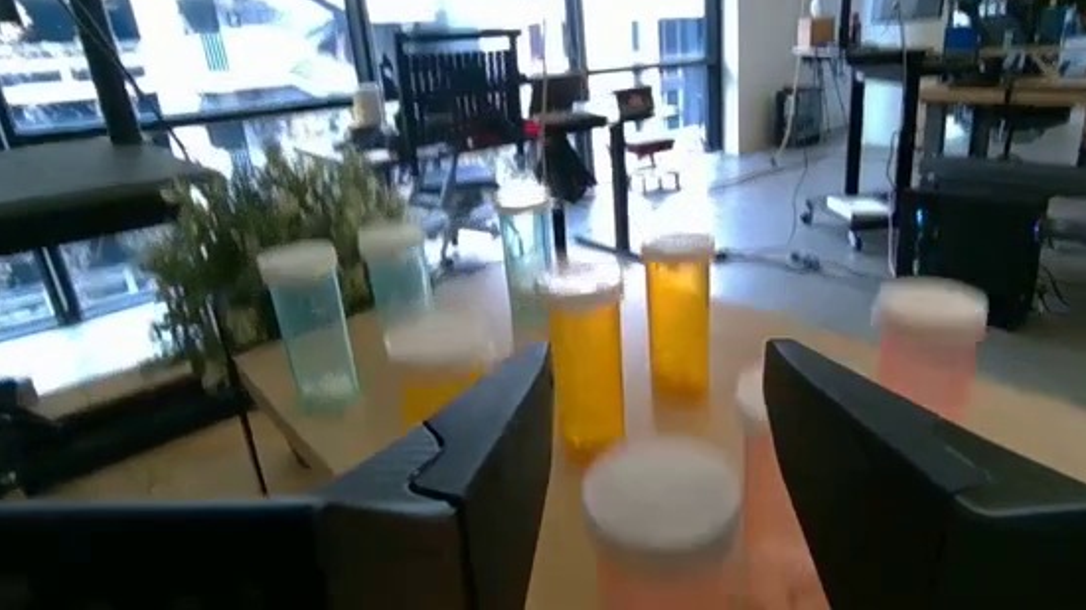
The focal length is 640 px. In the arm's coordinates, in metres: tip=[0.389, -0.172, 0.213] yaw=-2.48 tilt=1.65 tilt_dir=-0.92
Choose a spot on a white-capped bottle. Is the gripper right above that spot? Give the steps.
White-capped bottle: pixel (660, 500)
Spot straight below the gripper: (674, 453)
Error right in the image ≈ -0.004 m
Error up in the image ≈ -0.012 m
Image right, in the arm's axes = (cos(yaw), sin(yaw)) = (cos(-2.48), sin(-2.48)) = (-0.789, -0.614)
Image up, in the arm's axes = (-sin(yaw), cos(yaw)) = (0.614, -0.789)
Move = error right × image right + error up × image up = -0.004 × (-0.789, -0.614) + (-0.012) × (0.614, -0.789) = (-0.004, 0.012) m
Target = tip + move = (0.389, -0.172) + (-0.004, 0.012) = (0.385, -0.160) m
Distance to move = √((-0.004)² + 0.012²) = 0.013 m
Lined up (within 0.02 m)? 0.013 < 0.02, so yes
